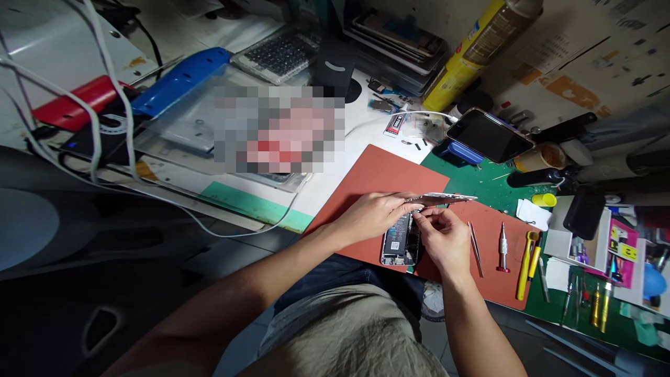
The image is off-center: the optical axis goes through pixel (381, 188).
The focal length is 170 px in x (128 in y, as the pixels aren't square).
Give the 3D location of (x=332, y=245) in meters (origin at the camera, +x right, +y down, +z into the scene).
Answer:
(-0.065, 0.100, 0.221)

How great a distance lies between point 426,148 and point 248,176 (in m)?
0.324

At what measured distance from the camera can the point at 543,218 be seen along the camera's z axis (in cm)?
39.3

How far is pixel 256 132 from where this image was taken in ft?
0.803

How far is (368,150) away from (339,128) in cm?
7.2

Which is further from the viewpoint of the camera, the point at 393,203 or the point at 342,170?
the point at 342,170

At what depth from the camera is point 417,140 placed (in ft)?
1.162

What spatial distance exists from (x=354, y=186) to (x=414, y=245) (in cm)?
17.7

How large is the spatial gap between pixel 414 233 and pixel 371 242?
0.079 meters

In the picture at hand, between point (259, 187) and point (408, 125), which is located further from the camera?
point (408, 125)

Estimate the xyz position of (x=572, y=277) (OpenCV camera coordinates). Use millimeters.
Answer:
(446, 276, 391)

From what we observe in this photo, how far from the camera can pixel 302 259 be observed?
215 millimetres

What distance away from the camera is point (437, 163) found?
0.354 meters

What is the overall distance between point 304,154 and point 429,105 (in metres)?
0.302

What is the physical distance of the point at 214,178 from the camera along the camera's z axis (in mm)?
254

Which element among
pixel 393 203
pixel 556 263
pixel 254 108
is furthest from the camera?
pixel 556 263

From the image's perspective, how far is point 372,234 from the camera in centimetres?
22.7

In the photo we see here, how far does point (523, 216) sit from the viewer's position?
0.380 m

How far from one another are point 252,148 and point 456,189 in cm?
37.3

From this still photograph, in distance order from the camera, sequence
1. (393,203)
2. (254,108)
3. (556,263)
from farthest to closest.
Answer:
1. (556,263)
2. (254,108)
3. (393,203)

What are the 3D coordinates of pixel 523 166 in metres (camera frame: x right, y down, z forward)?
(0.337, -0.070, 0.397)

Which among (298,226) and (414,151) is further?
(414,151)

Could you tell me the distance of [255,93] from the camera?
24.4 cm
